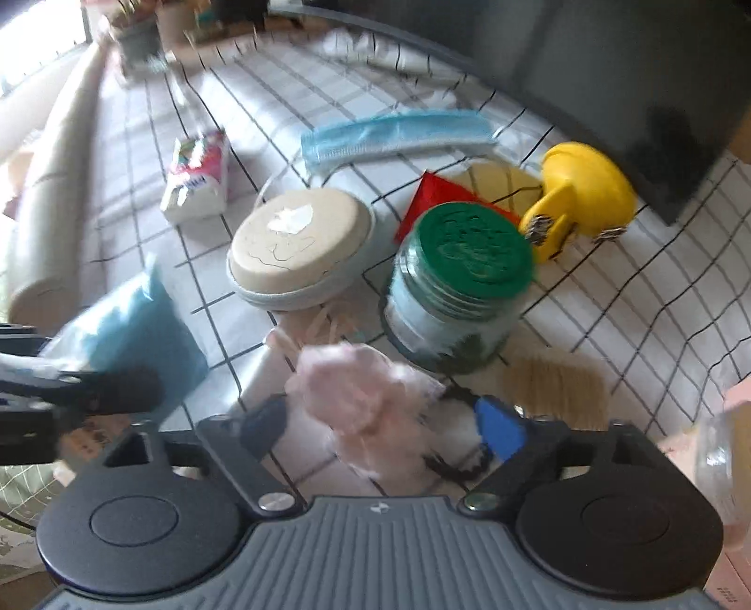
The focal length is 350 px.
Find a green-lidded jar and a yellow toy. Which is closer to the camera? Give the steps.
Green-lidded jar: pixel (465, 265), depth ≈ 15.5 cm
Yellow toy: pixel (587, 198), depth ≈ 21.6 cm
Comparison: 15.5 < 21.6
Closer: green-lidded jar
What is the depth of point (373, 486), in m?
0.174
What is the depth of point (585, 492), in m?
0.052
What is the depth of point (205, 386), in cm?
19.4
